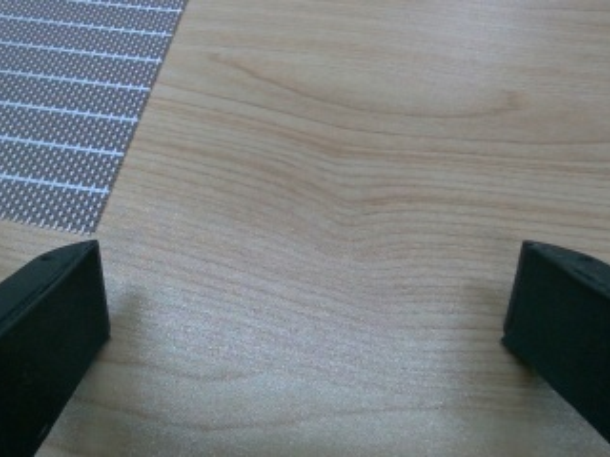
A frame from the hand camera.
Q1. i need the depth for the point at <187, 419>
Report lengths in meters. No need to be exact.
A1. 0.09 meters.

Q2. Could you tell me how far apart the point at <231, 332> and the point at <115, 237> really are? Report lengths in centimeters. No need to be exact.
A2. 4 centimeters.

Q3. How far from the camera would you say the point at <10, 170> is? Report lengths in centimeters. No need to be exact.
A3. 11 centimeters.

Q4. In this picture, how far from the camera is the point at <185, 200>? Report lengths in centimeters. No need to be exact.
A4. 11 centimeters.

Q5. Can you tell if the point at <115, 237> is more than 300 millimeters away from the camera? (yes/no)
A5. No.

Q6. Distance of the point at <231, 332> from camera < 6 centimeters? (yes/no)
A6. No.

